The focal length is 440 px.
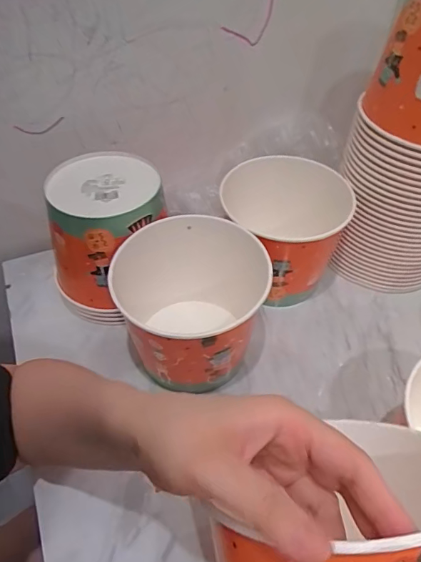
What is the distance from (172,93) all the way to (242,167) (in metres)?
0.132

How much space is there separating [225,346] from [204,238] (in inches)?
5.71

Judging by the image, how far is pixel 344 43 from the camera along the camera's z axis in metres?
0.620

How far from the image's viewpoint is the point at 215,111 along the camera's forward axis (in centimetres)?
62.2

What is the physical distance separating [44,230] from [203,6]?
36.5cm

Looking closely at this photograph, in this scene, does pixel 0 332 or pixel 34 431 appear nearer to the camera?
pixel 34 431

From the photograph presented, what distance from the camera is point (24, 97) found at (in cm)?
52.5

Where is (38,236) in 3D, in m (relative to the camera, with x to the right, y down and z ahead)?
(-0.253, -0.066, 0.646)

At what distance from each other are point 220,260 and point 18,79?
317 mm

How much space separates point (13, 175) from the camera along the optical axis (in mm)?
596

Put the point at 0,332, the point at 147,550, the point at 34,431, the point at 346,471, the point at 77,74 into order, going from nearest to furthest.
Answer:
the point at 346,471 < the point at 34,431 < the point at 147,550 < the point at 77,74 < the point at 0,332

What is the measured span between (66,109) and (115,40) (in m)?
0.103

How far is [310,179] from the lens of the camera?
0.590 meters

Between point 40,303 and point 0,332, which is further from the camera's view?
point 0,332

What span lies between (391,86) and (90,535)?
0.519m

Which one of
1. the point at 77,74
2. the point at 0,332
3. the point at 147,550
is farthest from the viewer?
the point at 0,332

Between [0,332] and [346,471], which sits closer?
[346,471]

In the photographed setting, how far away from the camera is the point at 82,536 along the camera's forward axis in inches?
15.66

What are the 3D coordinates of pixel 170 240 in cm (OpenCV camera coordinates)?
(-4.6, -4.7, 51.1)

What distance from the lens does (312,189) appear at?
1.965 feet

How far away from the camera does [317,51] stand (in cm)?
61.0

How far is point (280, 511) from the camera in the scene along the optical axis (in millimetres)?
187

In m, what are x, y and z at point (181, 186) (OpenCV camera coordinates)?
(-0.042, -0.136, 0.629)
